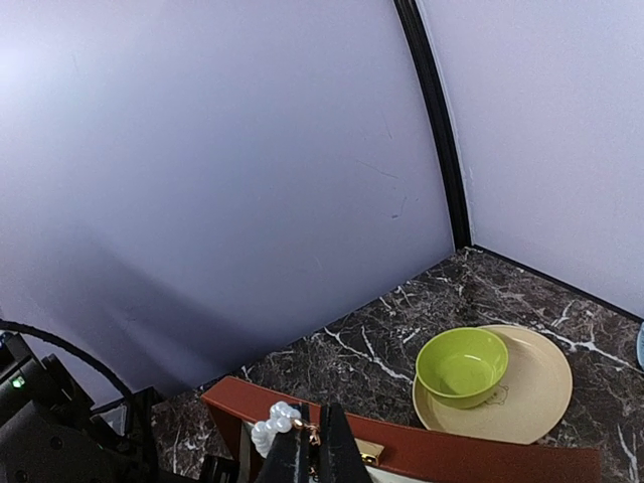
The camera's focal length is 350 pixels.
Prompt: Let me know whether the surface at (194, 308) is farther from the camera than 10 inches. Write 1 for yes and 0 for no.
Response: 1

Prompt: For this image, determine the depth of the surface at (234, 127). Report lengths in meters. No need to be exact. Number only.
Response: 0.52

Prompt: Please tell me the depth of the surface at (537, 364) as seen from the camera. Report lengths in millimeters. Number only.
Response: 356

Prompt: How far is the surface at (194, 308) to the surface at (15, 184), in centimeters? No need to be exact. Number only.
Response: 38

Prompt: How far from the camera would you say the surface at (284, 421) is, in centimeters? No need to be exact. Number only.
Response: 8

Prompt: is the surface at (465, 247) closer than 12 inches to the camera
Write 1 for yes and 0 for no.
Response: 0

